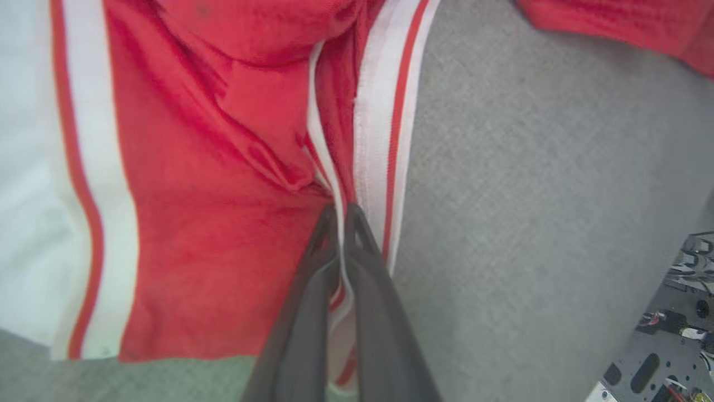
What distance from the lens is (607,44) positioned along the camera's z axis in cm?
12.0

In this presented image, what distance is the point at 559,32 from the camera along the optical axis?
4.55 inches

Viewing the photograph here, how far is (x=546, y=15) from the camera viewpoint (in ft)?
0.38
